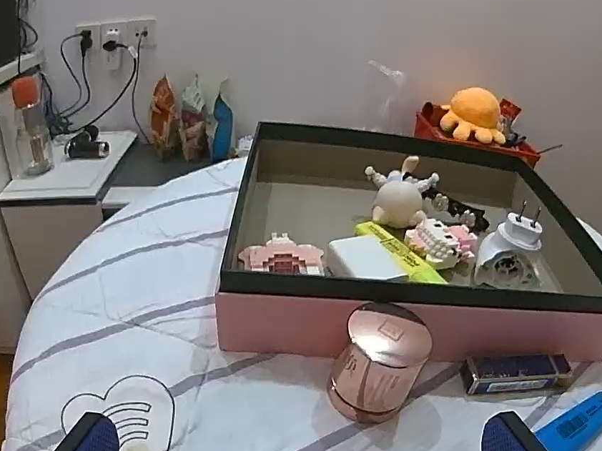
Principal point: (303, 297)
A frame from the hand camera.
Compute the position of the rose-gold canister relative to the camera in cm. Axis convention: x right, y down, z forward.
(3.8, 3.8, 20.7)

